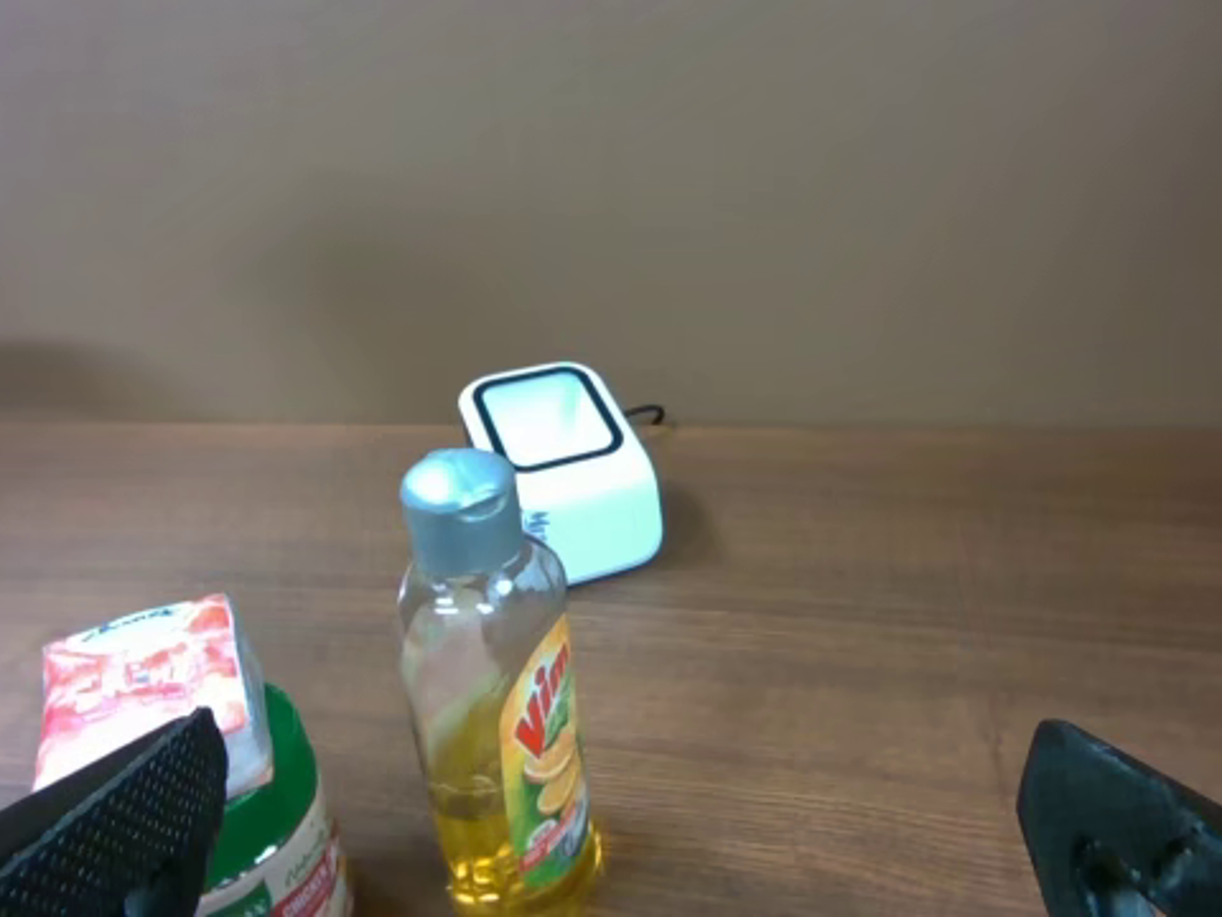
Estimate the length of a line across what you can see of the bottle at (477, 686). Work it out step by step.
Physical size ≈ 4.8 cm
Opposite edges: (407, 696), (573, 673)
Size in pixels = √((573 − 407)² + (696 − 673)²) = 168 px
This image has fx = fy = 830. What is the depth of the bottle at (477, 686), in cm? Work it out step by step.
Distance from the camera = focal length × physical size / size in pixels = 830 × 4.8 / 168 = 23.7 cm
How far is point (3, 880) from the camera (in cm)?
6.2
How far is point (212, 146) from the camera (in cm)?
60.7
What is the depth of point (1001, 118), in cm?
50.1
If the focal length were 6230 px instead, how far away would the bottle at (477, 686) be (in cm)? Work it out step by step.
Distance from the camera = focal length × physical size / size in pixels = 6230 × 4.8 / 168 = 178.0 cm
